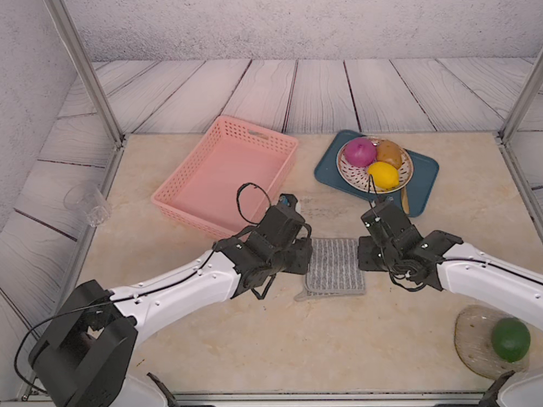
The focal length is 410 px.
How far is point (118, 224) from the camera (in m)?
1.053
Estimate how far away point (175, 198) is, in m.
1.082
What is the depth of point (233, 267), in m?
0.589
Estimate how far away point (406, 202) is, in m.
1.072
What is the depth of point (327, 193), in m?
1.101
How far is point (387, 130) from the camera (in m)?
1.272
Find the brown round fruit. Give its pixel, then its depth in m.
(386, 150), 1.125 m
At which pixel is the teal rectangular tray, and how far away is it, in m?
(327, 171), 1.143 m
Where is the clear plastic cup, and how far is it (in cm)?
(88, 199), 104.8 cm
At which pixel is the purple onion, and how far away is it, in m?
(358, 152), 1.109 m
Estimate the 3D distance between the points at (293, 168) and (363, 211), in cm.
22.9
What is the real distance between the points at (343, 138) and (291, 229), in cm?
60.6
